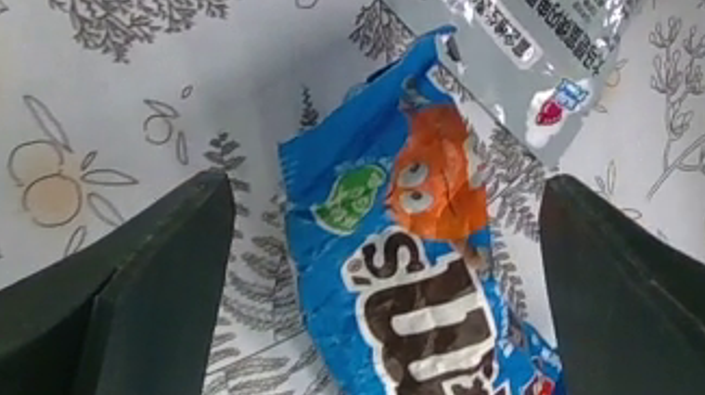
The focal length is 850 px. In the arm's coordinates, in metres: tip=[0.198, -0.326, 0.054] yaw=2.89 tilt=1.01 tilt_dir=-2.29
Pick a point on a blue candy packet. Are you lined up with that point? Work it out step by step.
Blue candy packet: at (450, 383)
Spot straight below the gripper: (343, 187)
Gap right in the picture ≈ 0.030 m
Gap up in the picture ≈ -0.045 m
Picture right, in the arm's axes = (cos(yaw), sin(yaw)) = (cos(2.89), sin(2.89)) = (-0.969, 0.249)
Picture up, in the arm's axes = (-sin(yaw), cos(yaw)) = (-0.249, -0.969)
Move = gap right × picture right + gap up × picture up = 0.030 × (-0.969, 0.249) + (-0.045) × (-0.249, -0.969) = (-0.018, 0.051) m
Goal = tip + move = (0.198, -0.326) + (-0.018, 0.051) = (0.180, -0.275) m
Distance to move = √((-0.018)² + 0.051²) = 0.054 m
Lined up (within 0.02 m)? 0.054 ≥ 0.02, so no
